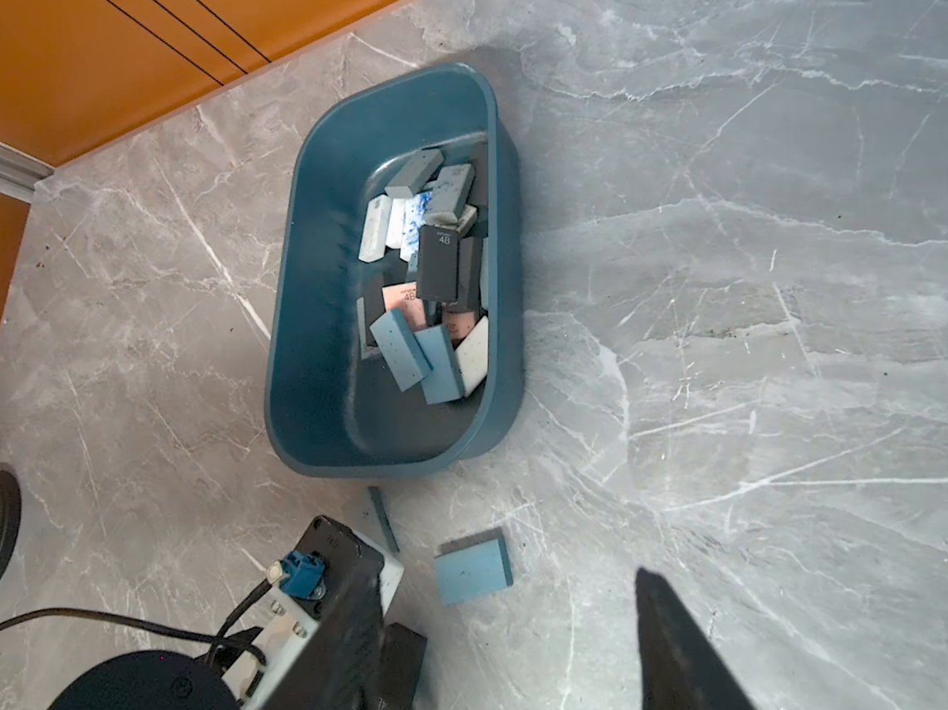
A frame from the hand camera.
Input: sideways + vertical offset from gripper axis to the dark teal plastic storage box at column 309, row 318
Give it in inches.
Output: Left by 5.5 inches, then down by 4.1 inches
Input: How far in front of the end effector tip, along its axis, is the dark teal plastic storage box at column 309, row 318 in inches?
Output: About 10.9 inches
